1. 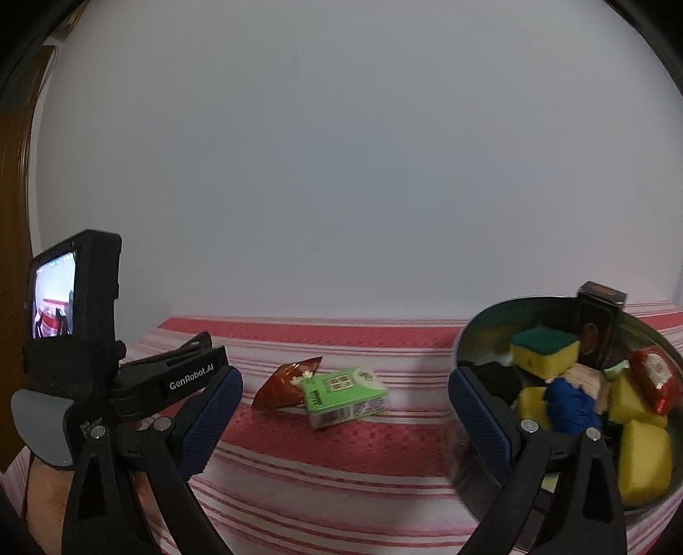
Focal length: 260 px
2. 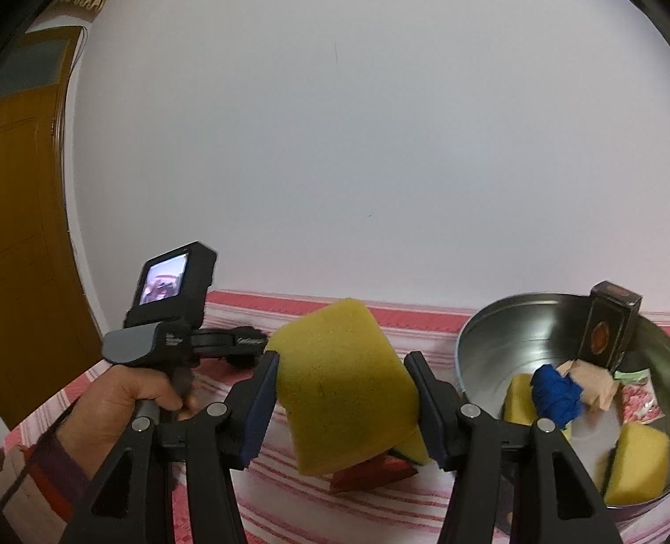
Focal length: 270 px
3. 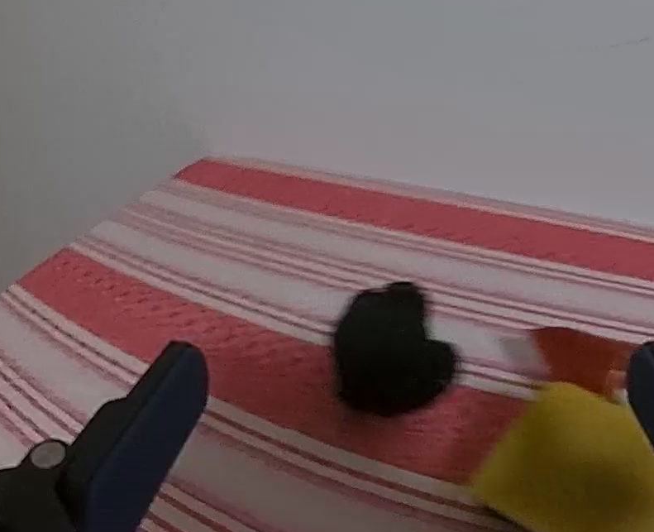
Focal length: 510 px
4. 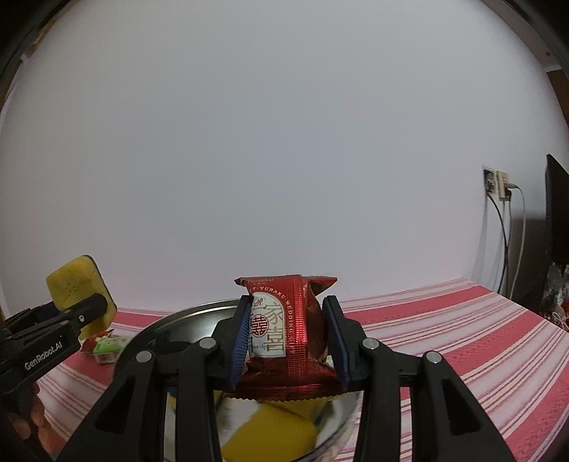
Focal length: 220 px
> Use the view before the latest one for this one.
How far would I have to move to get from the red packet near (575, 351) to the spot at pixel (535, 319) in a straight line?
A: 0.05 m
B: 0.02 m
A
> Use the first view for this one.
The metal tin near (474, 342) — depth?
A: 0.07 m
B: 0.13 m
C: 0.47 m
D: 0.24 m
D
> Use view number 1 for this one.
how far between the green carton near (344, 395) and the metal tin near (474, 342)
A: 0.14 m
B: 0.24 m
A
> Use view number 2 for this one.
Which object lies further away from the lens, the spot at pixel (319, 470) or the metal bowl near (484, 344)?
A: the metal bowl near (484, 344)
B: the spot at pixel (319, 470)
A
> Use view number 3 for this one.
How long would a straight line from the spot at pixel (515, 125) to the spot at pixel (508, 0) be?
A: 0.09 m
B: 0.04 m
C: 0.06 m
A
